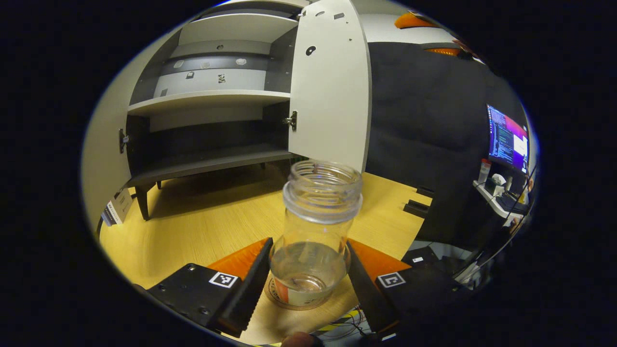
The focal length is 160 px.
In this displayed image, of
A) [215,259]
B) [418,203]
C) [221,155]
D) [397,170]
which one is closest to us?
[215,259]

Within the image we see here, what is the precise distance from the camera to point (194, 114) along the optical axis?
40.1 cm

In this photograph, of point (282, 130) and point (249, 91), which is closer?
point (249, 91)

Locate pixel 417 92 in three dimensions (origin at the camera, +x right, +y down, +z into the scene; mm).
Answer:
(879, -762, 821)

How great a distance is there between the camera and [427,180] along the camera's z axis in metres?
0.841

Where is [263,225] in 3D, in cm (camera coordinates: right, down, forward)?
(-9.9, 12.7, 31.9)

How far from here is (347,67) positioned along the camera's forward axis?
0.225 metres

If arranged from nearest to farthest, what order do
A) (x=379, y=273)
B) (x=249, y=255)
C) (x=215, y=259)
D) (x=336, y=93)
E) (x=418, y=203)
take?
1. (x=379, y=273)
2. (x=249, y=255)
3. (x=215, y=259)
4. (x=336, y=93)
5. (x=418, y=203)

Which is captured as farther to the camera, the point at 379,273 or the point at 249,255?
the point at 249,255

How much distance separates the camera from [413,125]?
2.968ft

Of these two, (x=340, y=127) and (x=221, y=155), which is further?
(x=221, y=155)

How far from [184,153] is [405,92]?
151.9 cm

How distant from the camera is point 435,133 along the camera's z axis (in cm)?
77.6

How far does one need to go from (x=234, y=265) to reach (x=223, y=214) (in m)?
0.302

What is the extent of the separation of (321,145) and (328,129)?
0.044 m

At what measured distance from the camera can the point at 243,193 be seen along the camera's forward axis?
0.456 metres

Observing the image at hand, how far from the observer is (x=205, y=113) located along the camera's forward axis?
0.424 m

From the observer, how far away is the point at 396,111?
998 mm

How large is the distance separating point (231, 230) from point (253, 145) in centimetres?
37.8

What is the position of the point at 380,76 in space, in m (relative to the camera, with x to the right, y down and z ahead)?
(0.651, -1.012, 0.998)

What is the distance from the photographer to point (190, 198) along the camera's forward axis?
379mm

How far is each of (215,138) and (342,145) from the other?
478 millimetres

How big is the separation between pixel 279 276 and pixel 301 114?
0.378m
